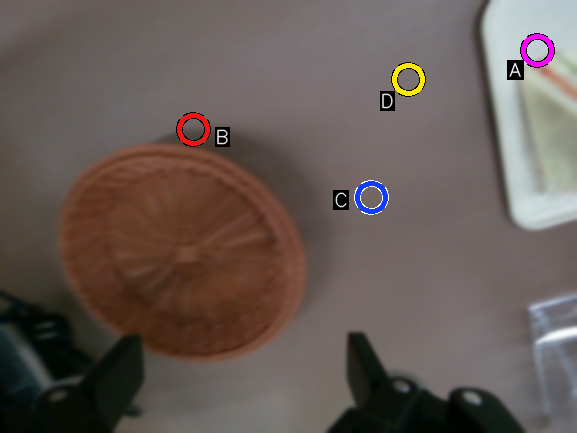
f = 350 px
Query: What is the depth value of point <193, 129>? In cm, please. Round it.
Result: about 40 cm
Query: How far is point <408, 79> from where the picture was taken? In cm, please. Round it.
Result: about 37 cm
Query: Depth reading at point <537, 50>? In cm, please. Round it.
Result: about 35 cm
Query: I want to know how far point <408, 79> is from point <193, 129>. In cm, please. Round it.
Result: about 24 cm
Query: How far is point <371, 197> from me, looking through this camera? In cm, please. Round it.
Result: about 42 cm
